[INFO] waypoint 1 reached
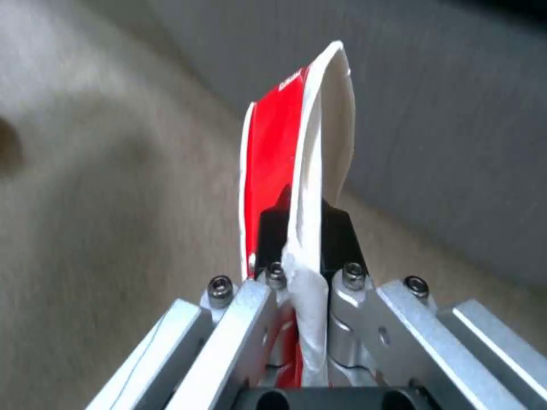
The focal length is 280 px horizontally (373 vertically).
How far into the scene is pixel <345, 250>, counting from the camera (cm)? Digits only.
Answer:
10.7
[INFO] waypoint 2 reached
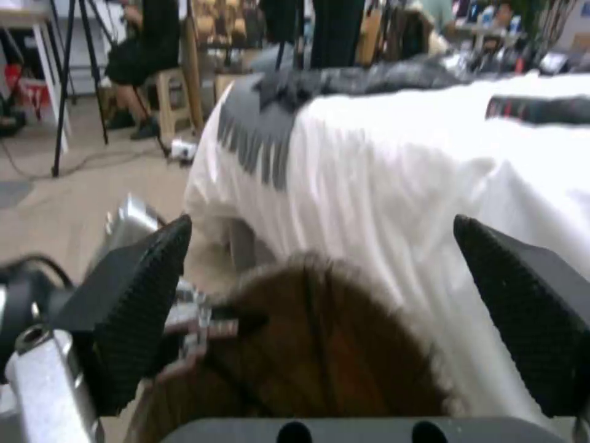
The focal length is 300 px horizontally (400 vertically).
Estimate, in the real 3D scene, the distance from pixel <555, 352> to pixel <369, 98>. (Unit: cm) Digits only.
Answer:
51.5
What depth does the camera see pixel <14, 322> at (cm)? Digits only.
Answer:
20.2
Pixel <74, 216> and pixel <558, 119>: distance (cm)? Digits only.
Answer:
187.8
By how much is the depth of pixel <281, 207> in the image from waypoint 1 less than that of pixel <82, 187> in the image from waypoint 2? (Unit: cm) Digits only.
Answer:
167.3
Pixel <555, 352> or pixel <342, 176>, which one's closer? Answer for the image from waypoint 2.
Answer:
pixel <555, 352>
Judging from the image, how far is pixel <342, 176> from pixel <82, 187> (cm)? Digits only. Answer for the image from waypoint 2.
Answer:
191.1
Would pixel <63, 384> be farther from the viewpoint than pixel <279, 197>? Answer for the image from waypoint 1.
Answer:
Yes
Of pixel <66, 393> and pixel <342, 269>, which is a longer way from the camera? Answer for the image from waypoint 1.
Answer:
pixel <66, 393>
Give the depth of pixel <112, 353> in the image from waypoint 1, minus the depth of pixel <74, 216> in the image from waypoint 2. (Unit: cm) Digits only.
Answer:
-127.2
